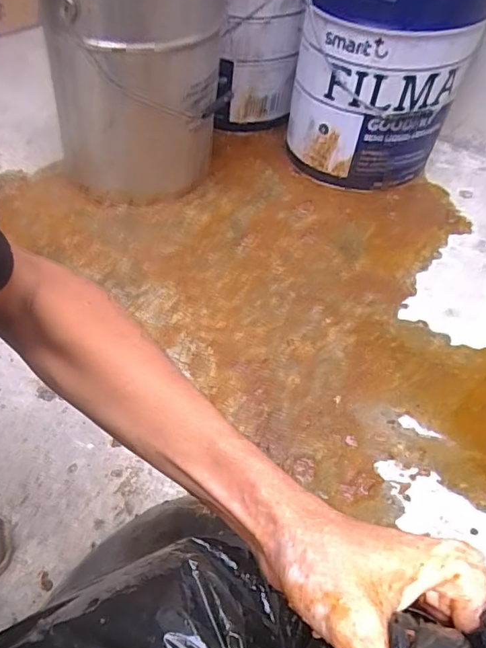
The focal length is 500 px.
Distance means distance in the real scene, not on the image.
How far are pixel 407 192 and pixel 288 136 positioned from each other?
0.242 m

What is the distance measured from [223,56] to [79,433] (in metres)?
0.715

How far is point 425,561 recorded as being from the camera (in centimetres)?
20.9

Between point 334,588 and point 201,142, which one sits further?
point 201,142

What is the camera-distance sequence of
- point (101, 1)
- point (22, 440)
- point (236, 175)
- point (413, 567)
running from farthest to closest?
point (236, 175) > point (101, 1) > point (22, 440) > point (413, 567)

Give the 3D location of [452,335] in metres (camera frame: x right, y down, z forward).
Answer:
(0.293, 0.027, 0.773)

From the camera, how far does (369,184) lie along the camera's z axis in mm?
984

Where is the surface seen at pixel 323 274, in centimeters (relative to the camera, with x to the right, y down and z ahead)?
(12.1, -6.8, 84.5)

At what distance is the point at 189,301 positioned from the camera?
2.545ft

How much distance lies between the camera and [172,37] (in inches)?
30.31

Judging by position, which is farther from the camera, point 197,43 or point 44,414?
point 197,43

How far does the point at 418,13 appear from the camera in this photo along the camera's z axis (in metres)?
0.784

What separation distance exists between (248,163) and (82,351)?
0.832 metres

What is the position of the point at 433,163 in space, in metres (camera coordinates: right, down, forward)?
(0.351, -0.287, 1.086)

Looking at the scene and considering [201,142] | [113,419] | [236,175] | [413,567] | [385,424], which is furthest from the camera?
[236,175]

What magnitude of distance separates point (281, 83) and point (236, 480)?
94.7 cm

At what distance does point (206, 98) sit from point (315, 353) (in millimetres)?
437

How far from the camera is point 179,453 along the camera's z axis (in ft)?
0.873

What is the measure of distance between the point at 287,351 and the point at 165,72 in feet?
1.451

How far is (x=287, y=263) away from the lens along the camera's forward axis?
2.810 ft

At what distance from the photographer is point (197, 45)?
806 millimetres

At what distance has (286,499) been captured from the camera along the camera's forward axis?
23.4 cm
